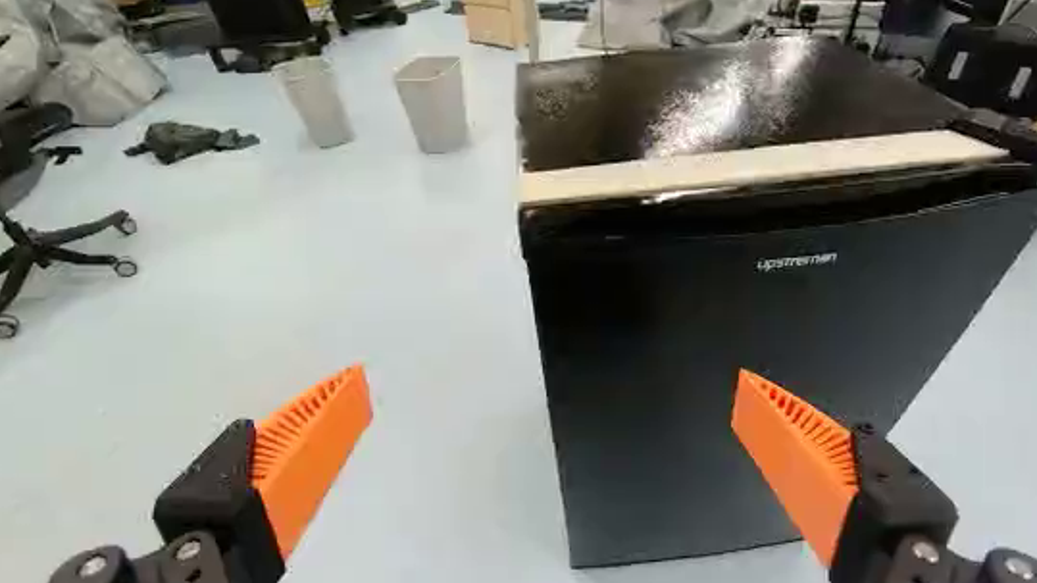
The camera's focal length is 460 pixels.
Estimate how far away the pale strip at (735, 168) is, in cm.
41.7
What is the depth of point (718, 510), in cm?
74.7
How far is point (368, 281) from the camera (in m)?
1.561
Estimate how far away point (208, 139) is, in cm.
252.2
